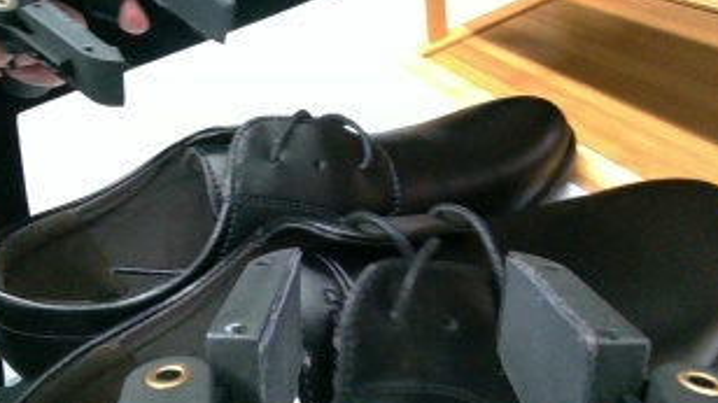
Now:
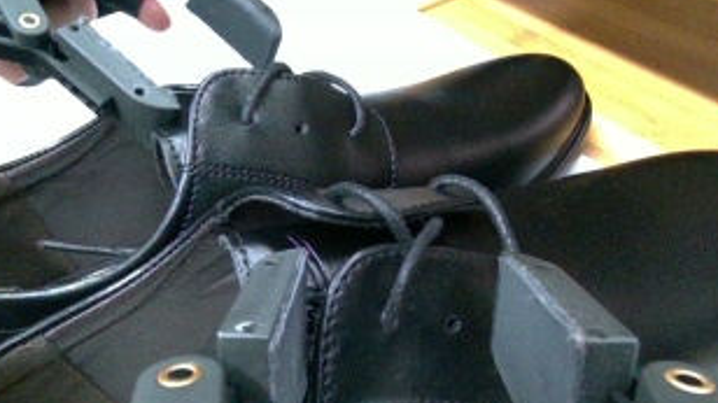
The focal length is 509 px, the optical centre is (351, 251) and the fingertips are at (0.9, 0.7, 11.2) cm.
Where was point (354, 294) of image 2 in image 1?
[370, 297]
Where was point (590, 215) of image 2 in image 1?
[571, 233]
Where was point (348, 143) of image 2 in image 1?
[358, 175]
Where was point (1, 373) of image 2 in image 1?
[85, 368]
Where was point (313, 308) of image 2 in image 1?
[338, 307]
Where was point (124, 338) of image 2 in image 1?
[178, 343]
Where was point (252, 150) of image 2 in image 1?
[280, 183]
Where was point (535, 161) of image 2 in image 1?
[523, 191]
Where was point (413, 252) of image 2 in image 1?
[416, 264]
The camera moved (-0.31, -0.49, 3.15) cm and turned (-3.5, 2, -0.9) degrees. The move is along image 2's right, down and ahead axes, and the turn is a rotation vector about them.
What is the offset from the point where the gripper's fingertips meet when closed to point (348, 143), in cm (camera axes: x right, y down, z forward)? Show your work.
In image 1: (358, 175)
Lens distortion: small
With the camera's turn undone = (358, 175) rotated by (3.5, -2, 0.9) degrees = (342, 143)
Parallax in x = 342 - 348 = -6 px, too small to triangulate
Depth ~ 16.4 cm
Right of the camera = (x - centre x) * depth / focal length = (348 - 351) * 16.4 / 509 = -0.1 cm
Down from the camera = (y - centre y) * depth / focal length = (143 - 251) * 16.4 / 509 = -3.5 cm
Offset = (right, down, depth) - fingertips = (-0.1, -3.5, 16.4) - (0.9, 0.7, 11.2) = (-1.0, -4.2, 5.2) cm
Would closing now pinch that exact spot? no
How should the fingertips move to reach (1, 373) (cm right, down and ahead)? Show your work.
In image 1: (85, 368)
Lens distortion: small
With the camera's turn undone = (85, 368) rotated by (3.5, -2, 0.9) degrees = (64, 333)
Parallax in x = 64 - 1 = 63 px
Pixels from centre = 64 - 351 = -287 px
Depth = (focal length * move right - pixels from centre * move ahead) / parallax = (509 * (-0.31) - (-287) * 3.15) / 63 = (-157.79 - (-904.05)) / 63 = 746.26 / 63 = 11.8 cm
Right of the camera = (x - centre x) * depth / focal length = (1 - 351) * 11.8 / 509 = -8.1 cm
Down from the camera = (y - centre y) * depth / focal length = (373 - 251) * 11.8 / 509 = 2.8 cm
Offset = (right, down, depth) - fingertips = (-8.1, 2.8, 11.8) - (0.9, 0.7, 11.2) = (-9.0, 2.1, 0.6) cm
Would closing now pinch that exact spot? no
